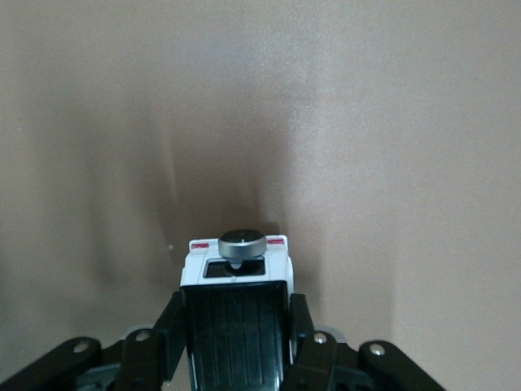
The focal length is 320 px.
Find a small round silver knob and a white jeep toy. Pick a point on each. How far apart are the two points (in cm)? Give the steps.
Small round silver knob: pixel (241, 243), depth ≈ 14.4 cm
White jeep toy: pixel (236, 280), depth ≈ 13.6 cm
Gap in the image plane ≈ 1.5 cm
Depth gap = 14.4 - 13.6 = 0.8 cm
Straight-line distance = sqrt(gap in the image plane^2 + depth gap^2) = sqrt(1.5^2 + 0.8^2) = 1.7 cm
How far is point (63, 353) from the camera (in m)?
0.104
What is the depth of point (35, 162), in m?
0.159
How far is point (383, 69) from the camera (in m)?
0.156
